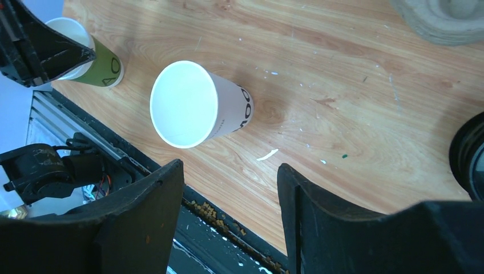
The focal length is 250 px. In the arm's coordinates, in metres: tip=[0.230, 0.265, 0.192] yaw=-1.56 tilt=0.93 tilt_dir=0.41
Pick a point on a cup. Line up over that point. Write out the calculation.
Cup: pixel (189, 107)
Where the gripper would land: (301, 143)
Gap right in the image ≈ -0.113 m
Gap up in the image ≈ 0.046 m
Image right, in the arm's axes = (cos(yaw), sin(yaw)) = (cos(-1.56), sin(-1.56)) = (0.011, -1.000)
Image up, in the arm's axes = (-sin(yaw), cos(yaw)) = (1.000, 0.011)
Move = gap right × image right + gap up × image up = -0.113 × (0.011, -1.000) + 0.046 × (1.000, 0.011) = (0.045, 0.114) m
Target = tip + move = (0.230, 0.265) + (0.045, 0.114) = (0.275, 0.379) m
Distance to move = √(0.045² + 0.114²) = 0.123 m
Lined up before the move (within 0.02 m)? 0.123 ≥ 0.02, so no
